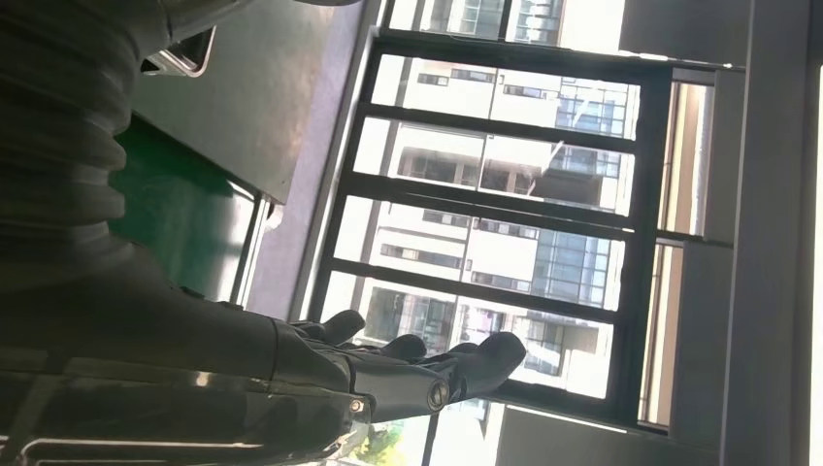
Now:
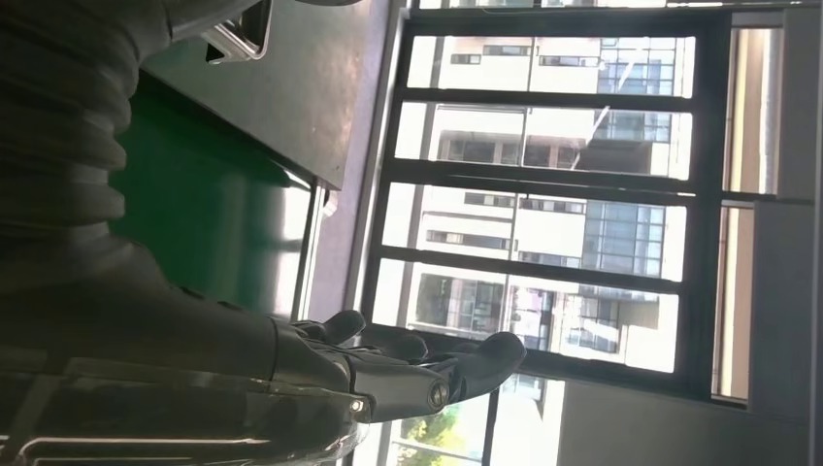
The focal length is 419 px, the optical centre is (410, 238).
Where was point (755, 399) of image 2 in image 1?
[676, 426]
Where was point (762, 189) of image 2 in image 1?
[692, 230]
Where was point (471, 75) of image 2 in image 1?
[436, 97]
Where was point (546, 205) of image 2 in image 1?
[502, 228]
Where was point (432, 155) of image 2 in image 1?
[392, 172]
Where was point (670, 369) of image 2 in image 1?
[602, 395]
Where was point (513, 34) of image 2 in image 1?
[478, 63]
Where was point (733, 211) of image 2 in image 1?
[667, 248]
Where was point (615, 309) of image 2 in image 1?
[560, 333]
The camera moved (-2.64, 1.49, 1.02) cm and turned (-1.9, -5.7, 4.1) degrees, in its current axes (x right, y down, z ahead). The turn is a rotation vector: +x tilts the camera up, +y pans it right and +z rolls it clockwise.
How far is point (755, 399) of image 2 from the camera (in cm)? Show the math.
Match in image 1: (676, 426)
Lens distortion: small
Without the rotation = (676, 426) rotated by (1.9, 5.7, -4.1) degrees = (748, 401)
Shift in x = 748 - 755 = -7 px, too small to triangulate
Depth ≈ 196.4 cm
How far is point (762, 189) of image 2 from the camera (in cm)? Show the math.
Match in image 1: (692, 230)
Lens distortion: small
Without the rotation = (692, 230) rotated by (1.9, 5.7, -4.1) degrees = (756, 192)
Shift in x = 756 - 762 = -6 px, too small to triangulate
Depth ≈ 222.1 cm
